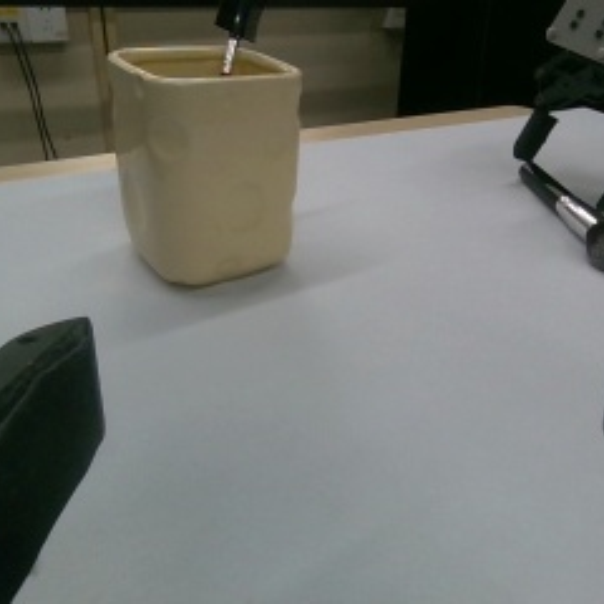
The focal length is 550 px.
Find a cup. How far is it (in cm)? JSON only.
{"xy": [205, 122], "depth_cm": 24.5}
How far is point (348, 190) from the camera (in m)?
0.43
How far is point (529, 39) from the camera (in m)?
1.34
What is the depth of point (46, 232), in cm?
34.4
